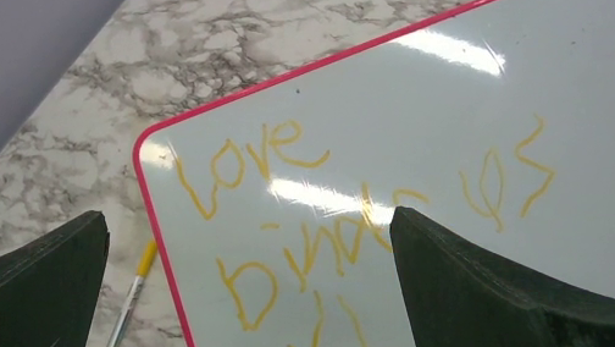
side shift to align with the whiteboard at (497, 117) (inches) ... right 6.8
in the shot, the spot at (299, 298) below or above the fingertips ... below
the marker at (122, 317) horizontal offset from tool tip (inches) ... left 5.8
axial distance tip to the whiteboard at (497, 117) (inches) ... 6.4
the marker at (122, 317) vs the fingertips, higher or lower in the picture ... lower
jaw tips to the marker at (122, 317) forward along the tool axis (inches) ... 4.6
